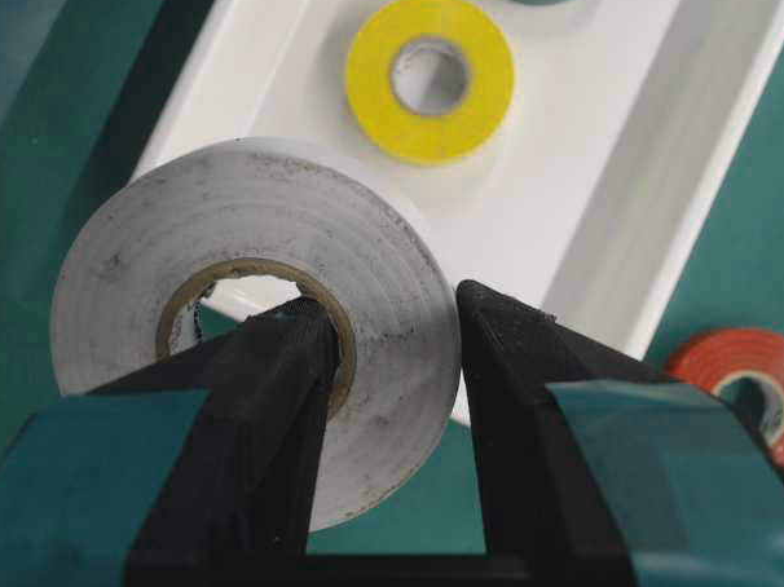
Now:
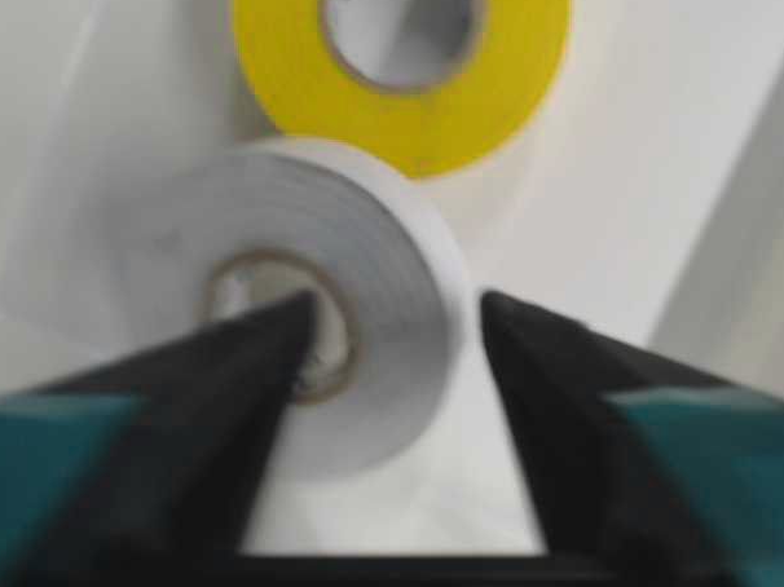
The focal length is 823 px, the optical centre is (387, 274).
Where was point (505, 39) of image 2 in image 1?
[482, 91]
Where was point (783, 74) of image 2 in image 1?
[631, 115]
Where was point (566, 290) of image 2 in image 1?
[516, 228]
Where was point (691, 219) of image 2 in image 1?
[584, 191]
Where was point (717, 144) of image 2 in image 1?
[597, 151]
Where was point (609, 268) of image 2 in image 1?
[540, 217]
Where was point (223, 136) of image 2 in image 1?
[333, 142]
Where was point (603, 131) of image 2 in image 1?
[536, 143]
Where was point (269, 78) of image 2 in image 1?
[364, 108]
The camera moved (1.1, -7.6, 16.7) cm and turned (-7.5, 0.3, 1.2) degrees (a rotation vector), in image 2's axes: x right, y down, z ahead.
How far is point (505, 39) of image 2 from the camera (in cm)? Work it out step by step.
In image 1: (482, 91)
Lens distortion: small
With the camera's turn undone = (482, 91) rotated by (7.5, -0.3, -1.2) degrees = (476, -28)
Disparity in y = -28 - 39 = -67 px
Pixels from centre = -28 - 274 = -302 px
Depth = (focal length · move down - pixels from centre · move ahead) / disparity = (823 · (-7.6) - (-302) · 16.7) / (-67) = (-6254.8 - (-5043.4)) / (-67) = -1211.4 / (-67) = 18.1 cm
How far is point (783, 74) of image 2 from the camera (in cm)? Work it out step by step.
In image 1: (631, 115)
Lens distortion: small
With the camera's turn undone = (631, 115) rotated by (7.5, -0.3, -1.2) degrees = (630, -5)
Disparity in x = 630 - 783 = -153 px
Pixels from centre = 630 - 387 = 243 px
Depth = (focal length · move right - pixels from centre · move ahead) / disparity = (823 · 1.1 - 243 · 16.7) / (-153) = (905.3 - 4058.1) / (-153) = -3152.8 / (-153) = 20.6 cm
